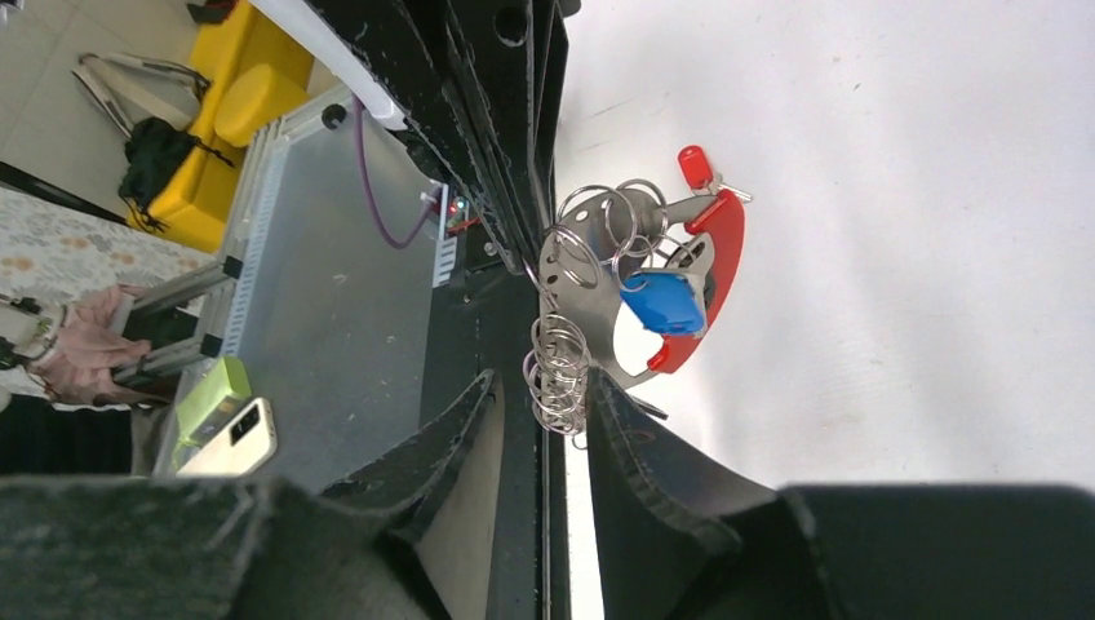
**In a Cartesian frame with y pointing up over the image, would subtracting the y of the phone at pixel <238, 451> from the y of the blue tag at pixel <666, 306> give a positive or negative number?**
positive

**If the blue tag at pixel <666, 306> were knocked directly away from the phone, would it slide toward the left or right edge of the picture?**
right

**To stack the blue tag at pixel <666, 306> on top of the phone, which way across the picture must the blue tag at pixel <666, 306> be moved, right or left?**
left

